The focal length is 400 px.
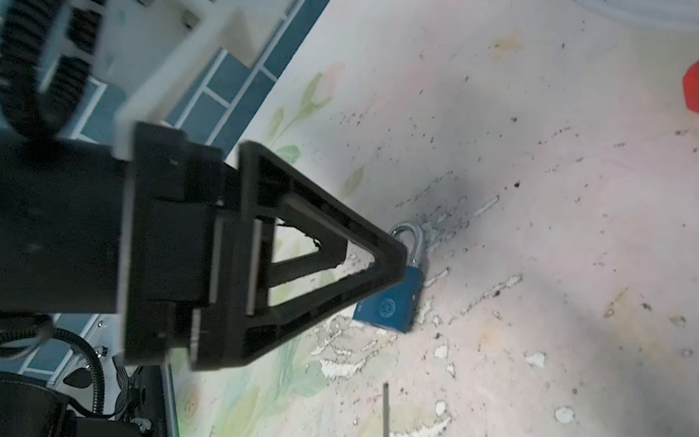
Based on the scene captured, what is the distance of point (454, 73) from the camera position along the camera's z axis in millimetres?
281

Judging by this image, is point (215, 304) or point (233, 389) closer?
point (215, 304)

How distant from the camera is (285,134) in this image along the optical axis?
1.398ft

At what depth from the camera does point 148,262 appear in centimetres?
11.8

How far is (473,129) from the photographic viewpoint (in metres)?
0.246

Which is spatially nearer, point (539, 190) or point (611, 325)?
point (611, 325)

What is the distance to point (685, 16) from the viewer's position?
0.184 m

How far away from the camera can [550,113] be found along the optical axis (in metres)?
0.212

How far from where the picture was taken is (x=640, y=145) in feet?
0.565

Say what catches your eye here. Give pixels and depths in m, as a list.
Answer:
- thin key [385, 427]: 0.191 m
- blue padlock [388, 305]: 0.215 m

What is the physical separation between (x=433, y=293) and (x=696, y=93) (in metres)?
0.140

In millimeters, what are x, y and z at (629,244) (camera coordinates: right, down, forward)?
(117, 10, 157)

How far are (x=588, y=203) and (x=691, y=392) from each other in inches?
3.24

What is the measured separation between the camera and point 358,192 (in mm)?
301

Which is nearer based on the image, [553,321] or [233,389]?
[553,321]

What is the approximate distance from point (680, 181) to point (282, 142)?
0.342 m

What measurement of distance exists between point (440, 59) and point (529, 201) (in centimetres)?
14.3

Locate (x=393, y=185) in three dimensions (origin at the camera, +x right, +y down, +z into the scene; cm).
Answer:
(3.1, -2.0, 27.6)
